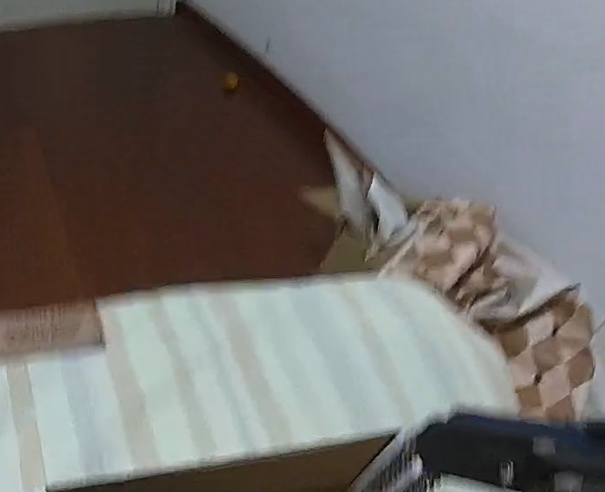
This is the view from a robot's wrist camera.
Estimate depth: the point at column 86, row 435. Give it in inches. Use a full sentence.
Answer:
The range from the camera to the point at column 86, row 435 is 10.7 in.
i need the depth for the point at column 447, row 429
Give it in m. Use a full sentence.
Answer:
The point at column 447, row 429 is at a depth of 0.159 m.
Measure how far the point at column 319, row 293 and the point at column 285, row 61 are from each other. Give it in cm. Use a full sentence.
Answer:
The actual distance between the point at column 319, row 293 and the point at column 285, row 61 is close to 134.6 cm.
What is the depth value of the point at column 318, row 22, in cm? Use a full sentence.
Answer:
The point at column 318, row 22 has a depth from the camera of 141.1 cm.
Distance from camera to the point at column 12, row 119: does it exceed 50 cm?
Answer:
yes
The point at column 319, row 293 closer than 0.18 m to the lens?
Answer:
no
